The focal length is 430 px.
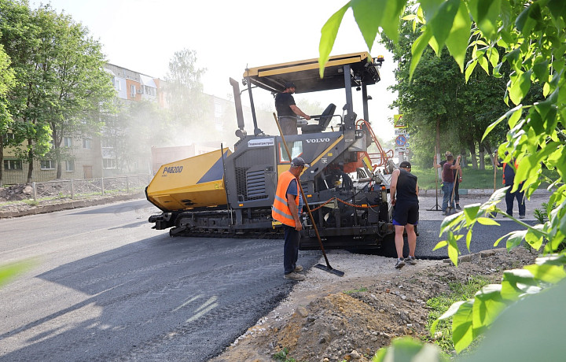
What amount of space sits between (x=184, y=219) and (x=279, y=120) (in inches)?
125

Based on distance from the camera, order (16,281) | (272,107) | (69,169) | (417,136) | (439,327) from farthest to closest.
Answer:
(69,169)
(417,136)
(272,107)
(439,327)
(16,281)

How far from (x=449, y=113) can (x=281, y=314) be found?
17376 mm

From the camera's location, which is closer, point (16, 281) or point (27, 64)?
point (16, 281)

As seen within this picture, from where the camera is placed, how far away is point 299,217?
661cm

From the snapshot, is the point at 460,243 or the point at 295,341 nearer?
the point at 295,341

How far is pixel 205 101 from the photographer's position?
51.5 meters

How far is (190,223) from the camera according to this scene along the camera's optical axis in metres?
9.31

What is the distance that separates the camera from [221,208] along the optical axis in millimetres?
8992

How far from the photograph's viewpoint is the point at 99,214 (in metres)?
14.8

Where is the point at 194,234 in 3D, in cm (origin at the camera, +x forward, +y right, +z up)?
(951, -197, -120)

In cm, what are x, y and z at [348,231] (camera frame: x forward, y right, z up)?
(686, 106, -82)

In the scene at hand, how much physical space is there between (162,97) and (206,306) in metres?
58.7

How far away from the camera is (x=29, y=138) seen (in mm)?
23156

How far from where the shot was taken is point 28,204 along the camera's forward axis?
17.4m

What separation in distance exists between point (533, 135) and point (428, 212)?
11353 millimetres

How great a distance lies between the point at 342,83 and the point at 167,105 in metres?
48.4

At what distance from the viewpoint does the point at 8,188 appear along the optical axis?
757 inches

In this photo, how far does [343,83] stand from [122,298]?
17.9ft

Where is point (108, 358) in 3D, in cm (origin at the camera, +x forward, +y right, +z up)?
(364, -149, -152)

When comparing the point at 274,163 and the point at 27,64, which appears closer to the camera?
the point at 274,163

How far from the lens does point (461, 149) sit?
29.1 m

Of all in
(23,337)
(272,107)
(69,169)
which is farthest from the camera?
(69,169)
